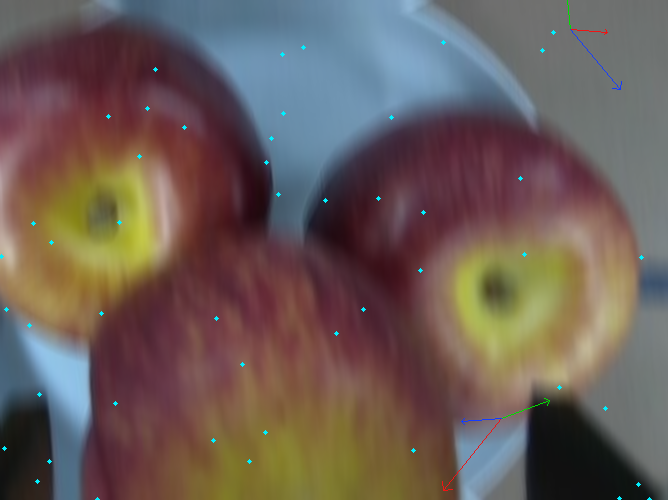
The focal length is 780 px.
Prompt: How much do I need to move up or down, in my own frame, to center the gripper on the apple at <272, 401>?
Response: Up: 0.9 inches

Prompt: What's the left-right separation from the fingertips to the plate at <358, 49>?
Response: Right: 1.0 inches

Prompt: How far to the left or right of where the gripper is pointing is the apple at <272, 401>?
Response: Left: 0.2 inches

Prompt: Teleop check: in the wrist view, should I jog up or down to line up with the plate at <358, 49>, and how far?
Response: Up: 3.0 inches

